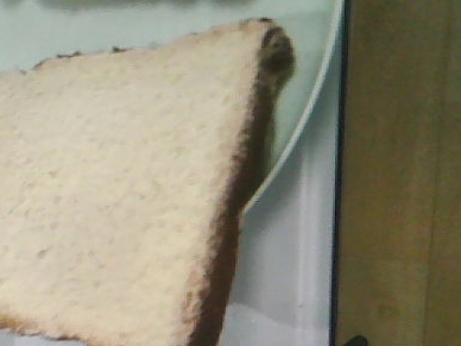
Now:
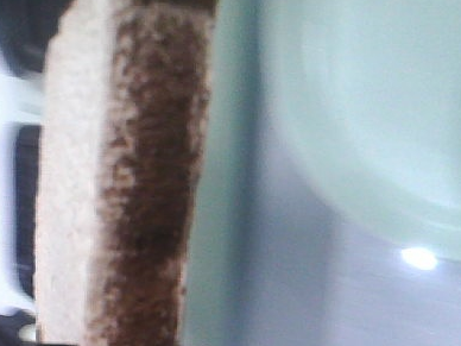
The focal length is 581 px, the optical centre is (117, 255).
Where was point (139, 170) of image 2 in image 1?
moved
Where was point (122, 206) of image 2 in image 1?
moved
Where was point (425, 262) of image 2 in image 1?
hidden
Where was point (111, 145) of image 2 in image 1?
moved
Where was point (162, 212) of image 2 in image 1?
moved
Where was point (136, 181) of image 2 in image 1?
moved
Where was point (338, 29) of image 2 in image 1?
out of view
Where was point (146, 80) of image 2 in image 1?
moved
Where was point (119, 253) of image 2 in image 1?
moved
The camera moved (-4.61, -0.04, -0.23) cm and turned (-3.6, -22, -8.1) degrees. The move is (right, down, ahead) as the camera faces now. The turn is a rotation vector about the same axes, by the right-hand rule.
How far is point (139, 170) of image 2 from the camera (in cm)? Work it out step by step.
Same point in image 1: it moved, so can't triangulate
Estimated depth ≈ 8.2 cm
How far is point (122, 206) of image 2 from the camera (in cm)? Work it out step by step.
Same point in image 1: it moved, so can't triangulate
Estimated depth ≈ 8.4 cm
